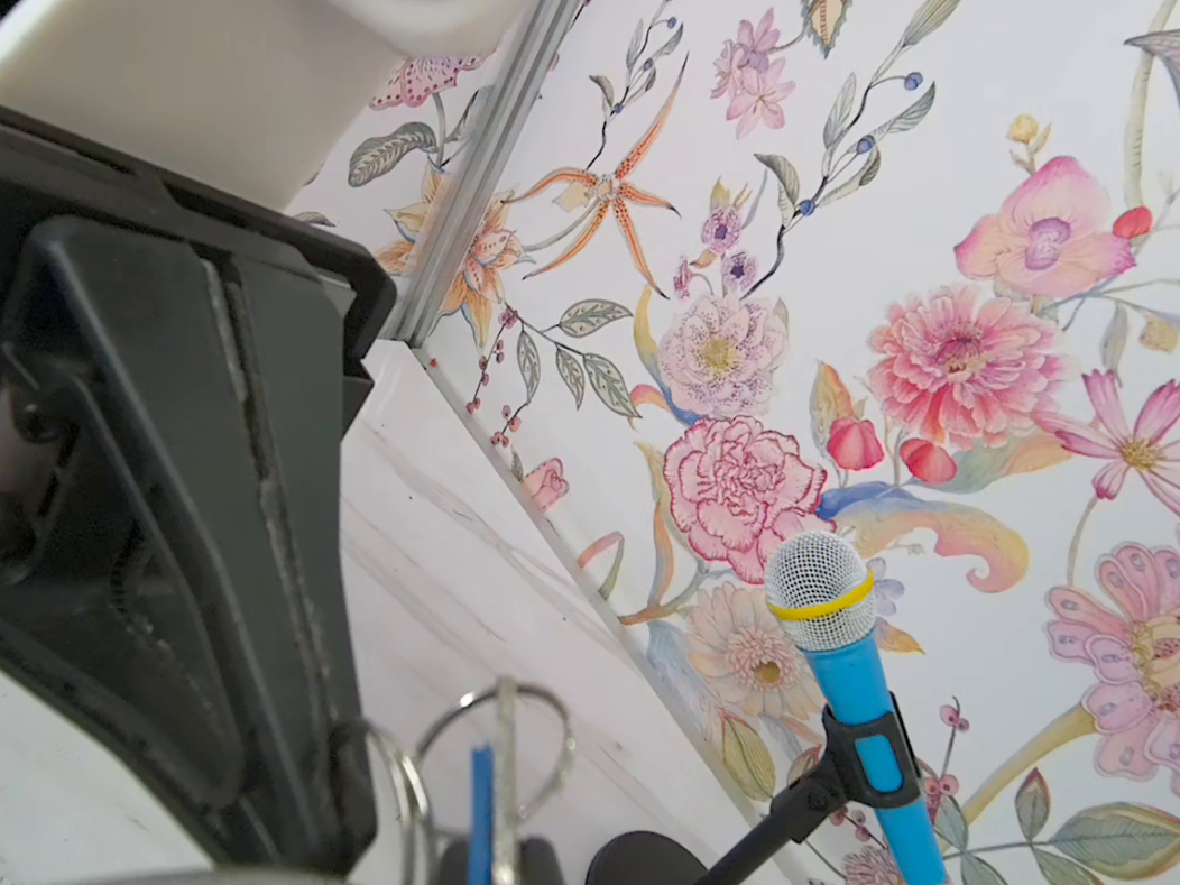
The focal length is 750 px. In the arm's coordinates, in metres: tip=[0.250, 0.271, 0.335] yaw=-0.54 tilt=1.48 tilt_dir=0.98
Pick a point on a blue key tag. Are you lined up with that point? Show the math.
Blue key tag: at (482, 839)
Going straight down, the gripper lands: below the picture
Gap right in the picture ~ -0.006 m
Gap up in the picture ~ -0.005 m, ignoring height (the point only appears above the landing spot because of the viewpoint)
Picture right, in the arm's axes = (cos(yaw), sin(yaw)) = (cos(-0.54), sin(-0.54)) = (0.858, -0.514)
Picture up, in the arm's axes = (-sin(yaw), cos(yaw)) = (0.514, 0.858)
Move = gap right * picture right + gap up * picture up = -0.006 * (0.858, -0.514) + (-0.005) * (0.514, 0.858) = (-0.008, -0.001) m
Goal = tip + move = (0.250, 0.271) + (-0.008, -0.001) = (0.242, 0.270) m
Distance to move = sqrt((-0.008)**2 + (-0.001)**2) = 0.008 m
Lined up (within 0.02 m)? 0.008 < 0.02, so yes
